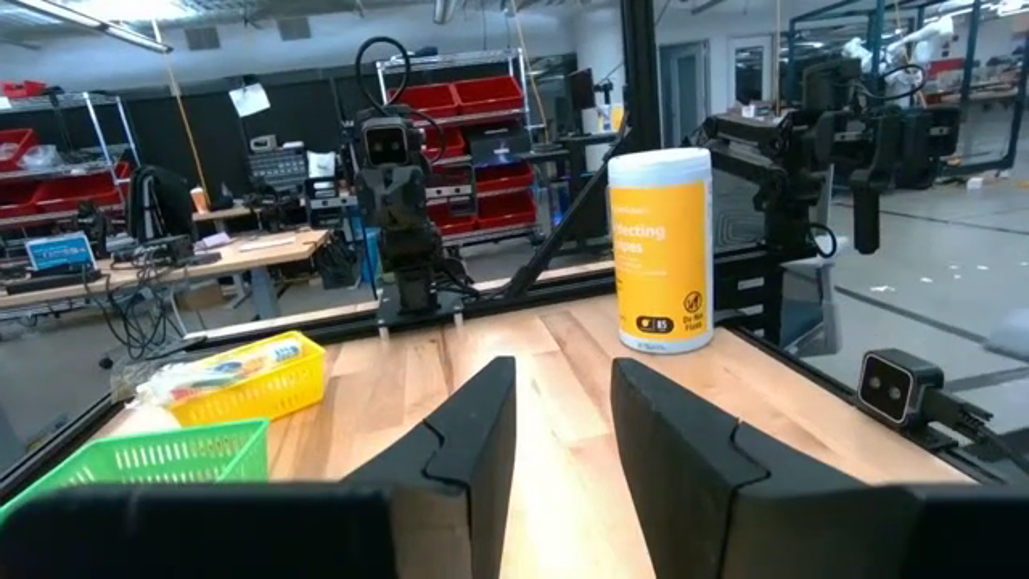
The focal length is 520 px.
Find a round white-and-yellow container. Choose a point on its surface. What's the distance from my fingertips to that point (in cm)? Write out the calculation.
Where the fingertips would meet: pixel (567, 385), depth ≈ 11.0 cm
Round white-and-yellow container: pixel (661, 250), depth ≈ 52.9 cm
Ahead = object depth − fingertip depth = 52.9 − 11.0 = 41.9 cm
Right of the fingertips ≈ 13.5 cm
Down from the fingertips ≈ -6.4 cm
Distance = √(ahead² + right² + down²) = √(41.9² + 13.5² + (-6.4)²) = 44.5 cm
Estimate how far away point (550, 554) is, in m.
0.325
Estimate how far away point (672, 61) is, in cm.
437.4
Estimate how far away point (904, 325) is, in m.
2.397
